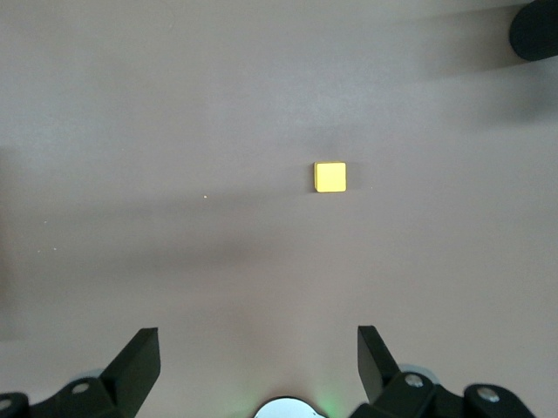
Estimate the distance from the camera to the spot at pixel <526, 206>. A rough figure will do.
64 cm or so.

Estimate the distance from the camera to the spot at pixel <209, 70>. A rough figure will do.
59 cm or so.

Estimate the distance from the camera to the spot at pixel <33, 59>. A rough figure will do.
59 cm or so.

